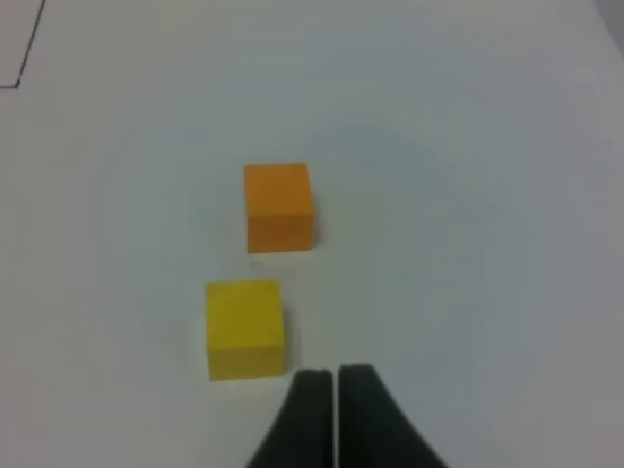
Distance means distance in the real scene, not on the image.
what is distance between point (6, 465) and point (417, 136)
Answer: 344 mm
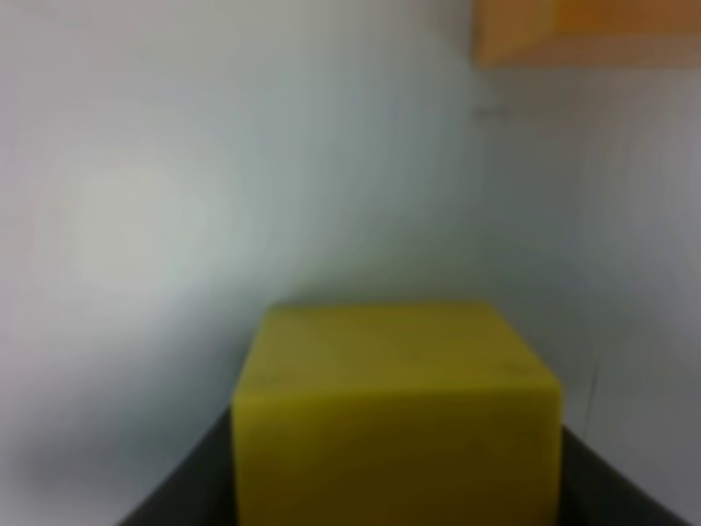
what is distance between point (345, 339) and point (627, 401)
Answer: 68 mm
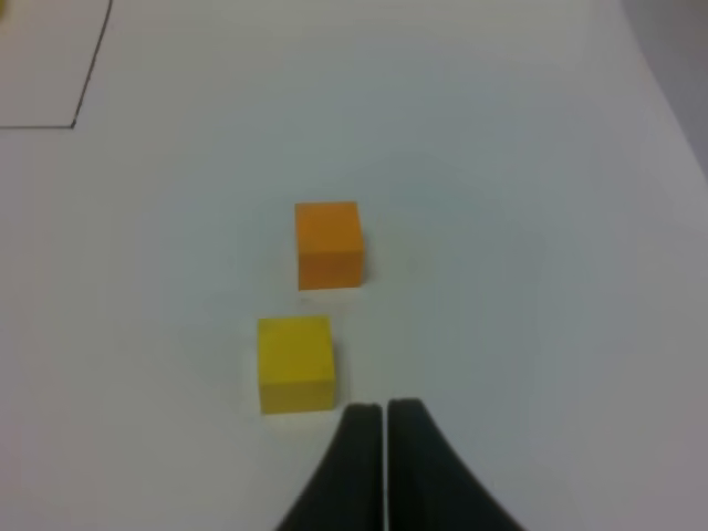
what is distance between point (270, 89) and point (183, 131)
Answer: 86 mm
